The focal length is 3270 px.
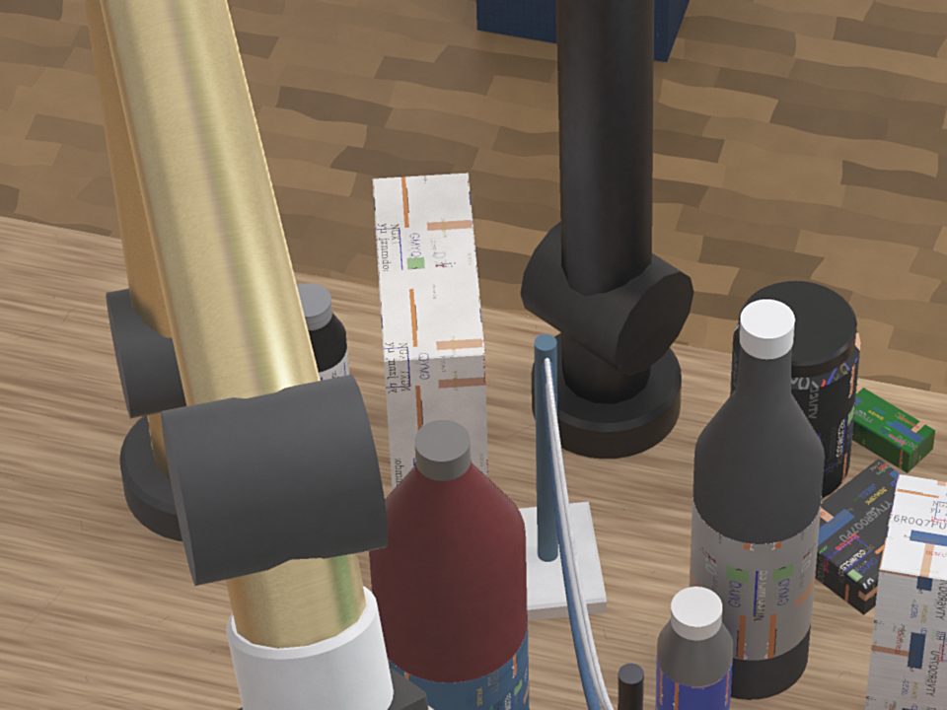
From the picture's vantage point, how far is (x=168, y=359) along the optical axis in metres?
2.02

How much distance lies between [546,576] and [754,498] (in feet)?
0.75

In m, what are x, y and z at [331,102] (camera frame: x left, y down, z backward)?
(0.160, -0.286, -3.698)

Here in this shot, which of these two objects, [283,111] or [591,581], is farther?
[283,111]

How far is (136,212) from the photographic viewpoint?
195.7cm

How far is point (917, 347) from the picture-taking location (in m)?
3.42

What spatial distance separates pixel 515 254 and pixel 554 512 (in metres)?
1.58

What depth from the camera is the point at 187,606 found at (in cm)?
208.6

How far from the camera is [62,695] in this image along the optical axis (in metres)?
2.04

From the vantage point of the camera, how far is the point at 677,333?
212.5cm

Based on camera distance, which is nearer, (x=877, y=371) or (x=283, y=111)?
(x=877, y=371)

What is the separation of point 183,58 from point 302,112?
2107 mm

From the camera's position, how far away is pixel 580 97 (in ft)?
6.41

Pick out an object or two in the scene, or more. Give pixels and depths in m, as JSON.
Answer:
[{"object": "box", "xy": [429, 313], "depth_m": 1.986}]

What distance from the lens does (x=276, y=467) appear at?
1435 millimetres

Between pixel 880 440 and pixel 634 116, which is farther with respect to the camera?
pixel 880 440

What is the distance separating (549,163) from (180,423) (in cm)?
219.8

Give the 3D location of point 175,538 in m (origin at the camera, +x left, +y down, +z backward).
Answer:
(0.193, 0.119, -2.117)
